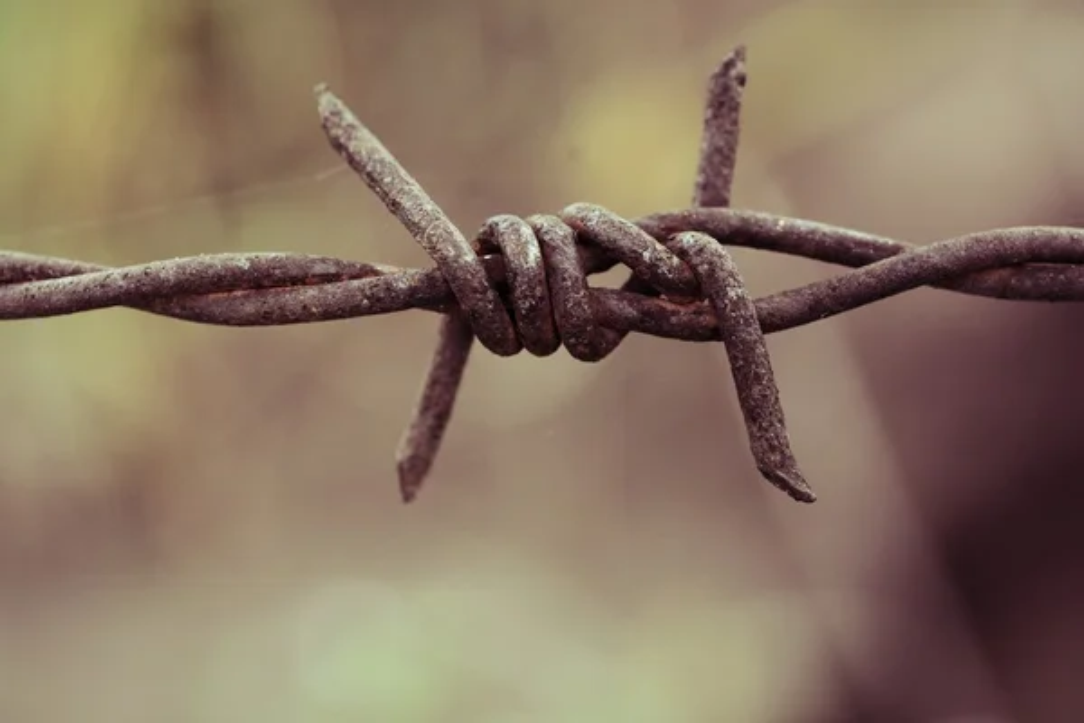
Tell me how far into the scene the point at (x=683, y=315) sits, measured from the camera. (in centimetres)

7.8 centimetres

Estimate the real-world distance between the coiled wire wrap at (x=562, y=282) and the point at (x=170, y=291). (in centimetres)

2.2 centimetres

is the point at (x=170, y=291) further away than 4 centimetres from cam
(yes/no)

Yes

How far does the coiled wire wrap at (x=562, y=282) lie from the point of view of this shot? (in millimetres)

74 millimetres

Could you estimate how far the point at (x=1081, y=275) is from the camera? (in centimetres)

8.2 centimetres

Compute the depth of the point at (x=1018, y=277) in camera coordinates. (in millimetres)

83 millimetres

